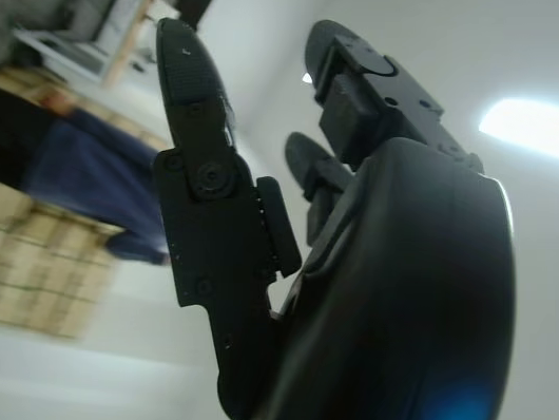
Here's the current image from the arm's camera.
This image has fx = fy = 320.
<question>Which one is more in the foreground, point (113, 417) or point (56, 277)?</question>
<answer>Point (56, 277).</answer>
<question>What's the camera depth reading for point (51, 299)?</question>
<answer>2.98 metres.</answer>
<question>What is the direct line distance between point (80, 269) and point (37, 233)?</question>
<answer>0.47 metres.</answer>
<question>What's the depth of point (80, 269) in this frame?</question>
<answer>2.97 metres.</answer>
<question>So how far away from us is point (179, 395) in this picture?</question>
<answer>3.59 metres.</answer>
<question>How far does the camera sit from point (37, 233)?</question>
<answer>2.77 metres.</answer>
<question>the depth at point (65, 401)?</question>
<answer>3.24 metres.</answer>
